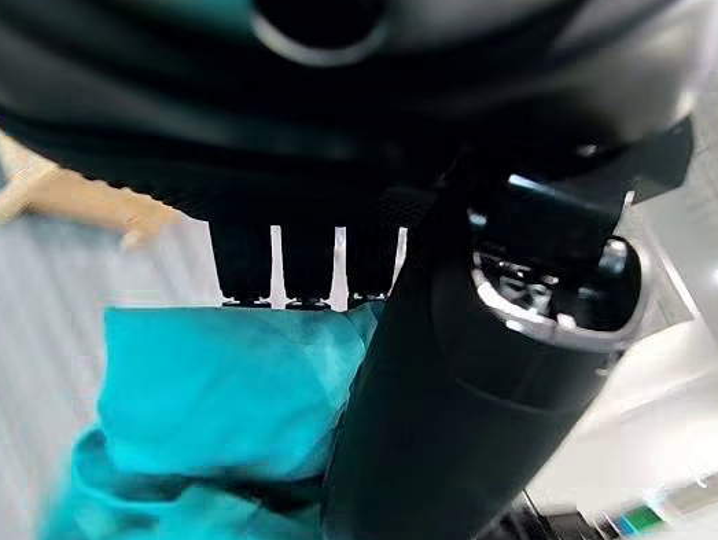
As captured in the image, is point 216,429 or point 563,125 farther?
point 216,429

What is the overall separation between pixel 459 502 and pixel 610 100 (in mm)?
73

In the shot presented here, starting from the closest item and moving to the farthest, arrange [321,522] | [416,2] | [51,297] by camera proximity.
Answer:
[416,2]
[321,522]
[51,297]

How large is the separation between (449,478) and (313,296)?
0.290 ft

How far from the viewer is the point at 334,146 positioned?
64 millimetres

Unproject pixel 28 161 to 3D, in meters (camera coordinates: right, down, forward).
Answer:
(-0.643, -0.208, 0.822)

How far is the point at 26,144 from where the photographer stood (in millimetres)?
77

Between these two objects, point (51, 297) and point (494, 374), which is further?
point (51, 297)

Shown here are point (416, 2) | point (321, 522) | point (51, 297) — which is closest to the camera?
point (416, 2)

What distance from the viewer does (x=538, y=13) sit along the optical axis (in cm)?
4.9

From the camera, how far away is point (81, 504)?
111mm

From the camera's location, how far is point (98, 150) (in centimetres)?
6.8

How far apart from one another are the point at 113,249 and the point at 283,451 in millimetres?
1075

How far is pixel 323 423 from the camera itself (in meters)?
0.108

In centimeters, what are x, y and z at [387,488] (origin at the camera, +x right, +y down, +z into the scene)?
(0.6, 4.5, 8.2)

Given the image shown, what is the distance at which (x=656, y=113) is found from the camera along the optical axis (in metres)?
0.063

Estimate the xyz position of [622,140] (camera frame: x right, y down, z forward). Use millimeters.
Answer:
(40, -19, 66)

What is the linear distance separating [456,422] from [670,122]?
0.186 feet

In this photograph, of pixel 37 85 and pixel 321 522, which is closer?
pixel 37 85

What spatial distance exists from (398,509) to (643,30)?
0.088 meters

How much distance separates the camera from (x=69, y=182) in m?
0.914

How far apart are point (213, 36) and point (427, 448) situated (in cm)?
7.0

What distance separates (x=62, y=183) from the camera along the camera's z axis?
90.6 centimetres
